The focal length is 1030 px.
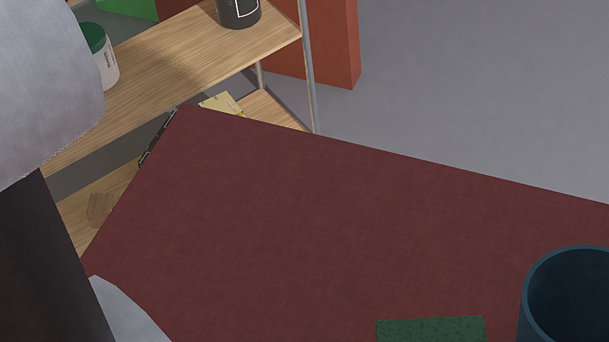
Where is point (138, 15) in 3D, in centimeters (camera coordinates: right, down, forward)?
(-35.6, -33.3, 219.9)

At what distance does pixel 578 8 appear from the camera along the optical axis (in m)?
2.10

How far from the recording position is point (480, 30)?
2.08 meters

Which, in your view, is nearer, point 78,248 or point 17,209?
point 17,209

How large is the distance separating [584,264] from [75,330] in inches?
12.00

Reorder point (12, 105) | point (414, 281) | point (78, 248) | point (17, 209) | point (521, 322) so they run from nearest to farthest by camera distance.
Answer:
point (12, 105)
point (17, 209)
point (521, 322)
point (414, 281)
point (78, 248)

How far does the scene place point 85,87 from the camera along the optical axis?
338mm

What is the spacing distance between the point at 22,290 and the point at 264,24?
1.39 metres

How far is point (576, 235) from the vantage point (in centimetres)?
71.4

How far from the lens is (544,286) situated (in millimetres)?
596

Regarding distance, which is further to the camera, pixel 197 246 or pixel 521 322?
pixel 197 246

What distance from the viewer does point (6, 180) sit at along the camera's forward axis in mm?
339

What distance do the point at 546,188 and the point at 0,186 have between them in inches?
61.12

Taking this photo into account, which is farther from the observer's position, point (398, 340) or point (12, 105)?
point (398, 340)

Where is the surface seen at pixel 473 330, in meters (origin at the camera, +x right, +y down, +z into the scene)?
(0.105, 0.100, 0.638)

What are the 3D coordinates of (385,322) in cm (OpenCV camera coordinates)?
(5.1, 9.6, 64.8)

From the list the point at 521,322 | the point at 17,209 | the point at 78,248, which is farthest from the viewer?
the point at 78,248

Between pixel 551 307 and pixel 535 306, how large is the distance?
18mm

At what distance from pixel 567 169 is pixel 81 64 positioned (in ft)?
5.20

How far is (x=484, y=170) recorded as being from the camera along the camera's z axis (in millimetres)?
1839

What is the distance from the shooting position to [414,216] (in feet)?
2.42

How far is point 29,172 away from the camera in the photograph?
0.36 m

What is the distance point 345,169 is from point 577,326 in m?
0.22
